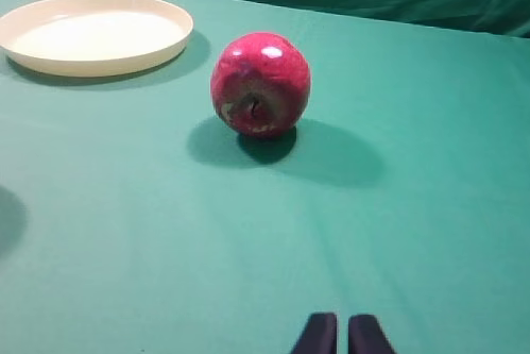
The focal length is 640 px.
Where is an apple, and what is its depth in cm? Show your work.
Pixel: (259, 83)
Edges: (260, 32), (260, 137)
Apparent size = 137 - 32 = 105 px
Actual size ≈ 7.7 cm
Depth = focal length * actual size / apparent size = 640 * 7.7 / 105 = 46.9 cm
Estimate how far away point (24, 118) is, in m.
0.490
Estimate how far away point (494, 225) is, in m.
0.438
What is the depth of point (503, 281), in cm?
39.0
